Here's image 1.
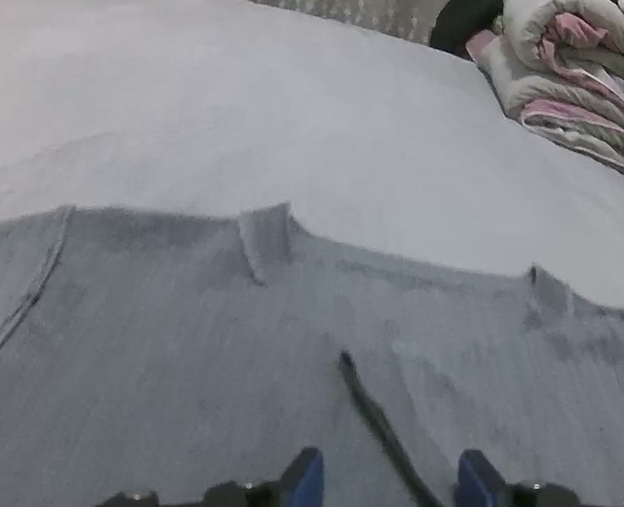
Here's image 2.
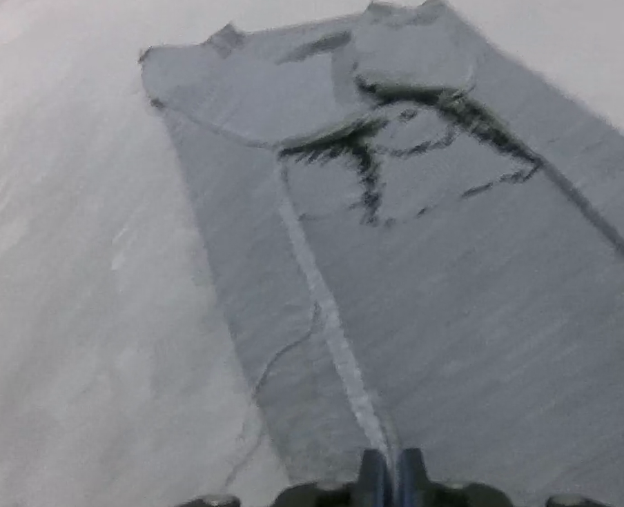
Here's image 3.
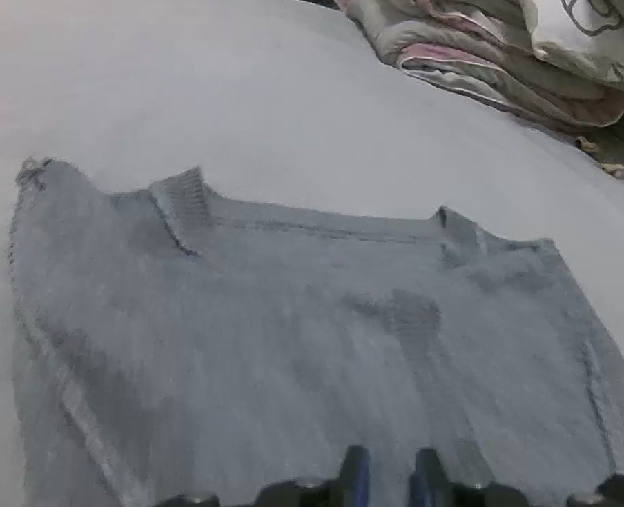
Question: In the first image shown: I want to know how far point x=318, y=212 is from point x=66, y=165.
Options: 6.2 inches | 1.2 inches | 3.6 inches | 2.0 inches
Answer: 6.2 inches

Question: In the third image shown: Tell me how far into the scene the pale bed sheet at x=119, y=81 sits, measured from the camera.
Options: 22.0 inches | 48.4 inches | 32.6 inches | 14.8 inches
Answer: 14.8 inches

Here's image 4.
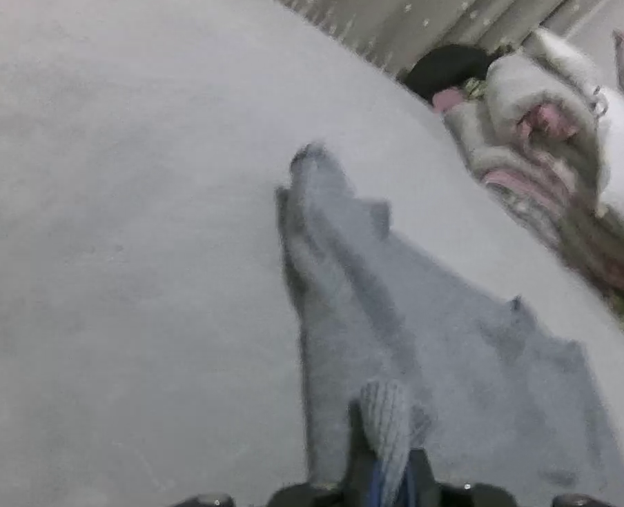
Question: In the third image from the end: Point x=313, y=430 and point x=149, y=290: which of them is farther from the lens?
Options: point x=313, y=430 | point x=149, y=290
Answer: point x=149, y=290

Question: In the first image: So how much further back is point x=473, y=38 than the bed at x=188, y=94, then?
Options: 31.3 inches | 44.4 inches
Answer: 44.4 inches

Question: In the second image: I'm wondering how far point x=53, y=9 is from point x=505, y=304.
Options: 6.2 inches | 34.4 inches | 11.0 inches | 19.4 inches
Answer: 34.4 inches

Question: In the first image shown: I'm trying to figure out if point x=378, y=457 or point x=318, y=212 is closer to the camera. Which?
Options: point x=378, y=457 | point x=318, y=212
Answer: point x=378, y=457

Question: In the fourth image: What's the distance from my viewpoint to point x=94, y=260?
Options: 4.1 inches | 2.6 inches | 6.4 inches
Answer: 6.4 inches

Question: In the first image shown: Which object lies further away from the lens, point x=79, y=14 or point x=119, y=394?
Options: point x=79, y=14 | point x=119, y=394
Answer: point x=79, y=14

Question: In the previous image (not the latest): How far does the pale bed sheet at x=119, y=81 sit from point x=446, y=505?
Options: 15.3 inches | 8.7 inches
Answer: 15.3 inches

